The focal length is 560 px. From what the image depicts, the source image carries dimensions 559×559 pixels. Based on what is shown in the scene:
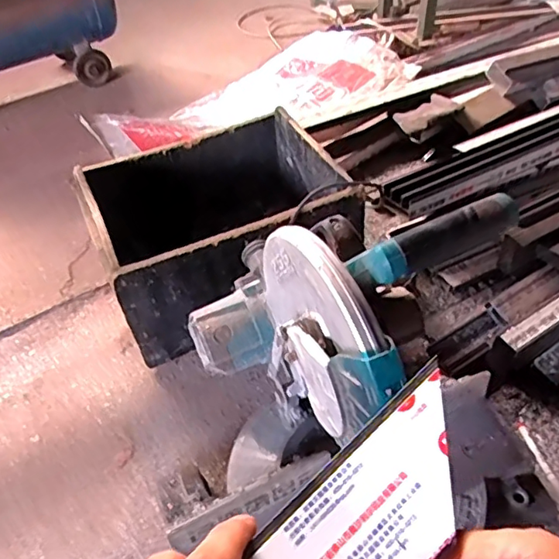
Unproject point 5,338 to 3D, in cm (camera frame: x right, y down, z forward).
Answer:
(-50.4, 10.9, 102.5)

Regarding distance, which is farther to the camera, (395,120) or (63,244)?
(395,120)

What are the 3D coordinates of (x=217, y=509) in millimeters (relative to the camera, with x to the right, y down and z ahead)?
(-74, 275, 668)

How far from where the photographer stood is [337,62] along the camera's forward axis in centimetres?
159.3

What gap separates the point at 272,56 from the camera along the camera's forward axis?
181.7cm

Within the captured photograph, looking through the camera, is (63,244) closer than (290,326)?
No

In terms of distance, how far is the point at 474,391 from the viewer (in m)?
0.762

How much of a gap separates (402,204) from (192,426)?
55.0 cm

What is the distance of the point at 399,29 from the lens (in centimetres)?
171.9

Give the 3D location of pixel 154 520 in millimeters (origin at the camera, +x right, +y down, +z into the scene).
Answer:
(-176, 339, 784)

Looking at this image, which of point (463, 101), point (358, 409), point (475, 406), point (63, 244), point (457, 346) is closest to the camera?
point (358, 409)

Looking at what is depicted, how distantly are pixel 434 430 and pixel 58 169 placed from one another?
1.383m

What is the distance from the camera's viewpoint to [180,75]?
1770 mm

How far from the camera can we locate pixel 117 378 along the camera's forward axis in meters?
0.962

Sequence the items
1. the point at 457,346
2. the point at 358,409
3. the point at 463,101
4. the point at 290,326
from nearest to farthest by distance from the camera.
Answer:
the point at 358,409 → the point at 290,326 → the point at 457,346 → the point at 463,101

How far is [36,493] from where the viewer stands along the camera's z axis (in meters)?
0.820

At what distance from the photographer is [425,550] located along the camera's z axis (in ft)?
0.727

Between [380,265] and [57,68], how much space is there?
1.732 meters

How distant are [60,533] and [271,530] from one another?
66.5 cm

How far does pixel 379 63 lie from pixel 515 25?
57.1 centimetres

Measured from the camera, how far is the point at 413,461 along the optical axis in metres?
0.242

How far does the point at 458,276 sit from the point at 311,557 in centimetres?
88.1

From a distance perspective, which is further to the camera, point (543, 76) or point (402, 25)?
point (402, 25)
